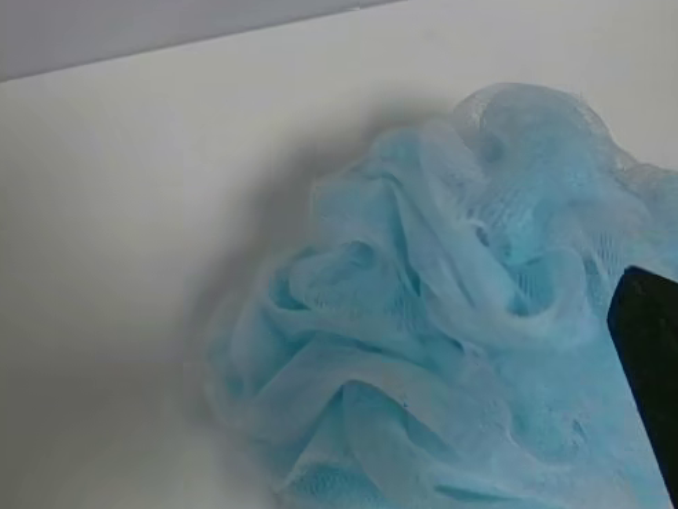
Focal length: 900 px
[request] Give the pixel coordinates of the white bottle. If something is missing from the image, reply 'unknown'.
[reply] unknown
[request] camera to the surface at (x=57, y=432) longer than camera to the blue pouf seen at (x=488, y=371)? Reply YES or NO. If something is missing from the image, reply 'unknown'.
[reply] YES
[request] Give the 3D distance separating the surface at (x=449, y=253) and the surface at (x=72, y=208).
[reply] 163 millimeters
[request] Depth reading at the surface at (x=361, y=91)?
[reply] 339 millimeters
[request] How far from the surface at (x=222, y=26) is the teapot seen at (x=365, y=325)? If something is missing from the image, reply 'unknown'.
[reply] unknown
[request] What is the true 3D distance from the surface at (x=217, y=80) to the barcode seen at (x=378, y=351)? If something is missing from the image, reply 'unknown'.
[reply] unknown
